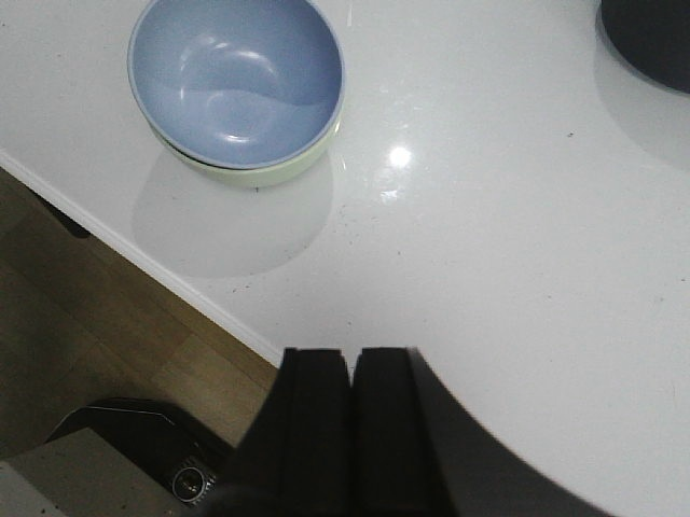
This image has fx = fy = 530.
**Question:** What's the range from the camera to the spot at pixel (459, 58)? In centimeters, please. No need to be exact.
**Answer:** Around 44 centimeters

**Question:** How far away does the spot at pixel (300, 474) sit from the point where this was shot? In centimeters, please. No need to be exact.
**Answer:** Around 8 centimeters

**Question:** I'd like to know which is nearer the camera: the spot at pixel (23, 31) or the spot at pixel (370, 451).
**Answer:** The spot at pixel (370, 451)

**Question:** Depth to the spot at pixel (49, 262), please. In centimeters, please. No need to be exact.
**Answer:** Around 119 centimeters

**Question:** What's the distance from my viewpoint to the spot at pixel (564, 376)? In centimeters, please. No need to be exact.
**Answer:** Around 34 centimeters

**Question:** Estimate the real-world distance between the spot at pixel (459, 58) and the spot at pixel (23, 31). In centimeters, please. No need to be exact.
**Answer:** Around 36 centimeters

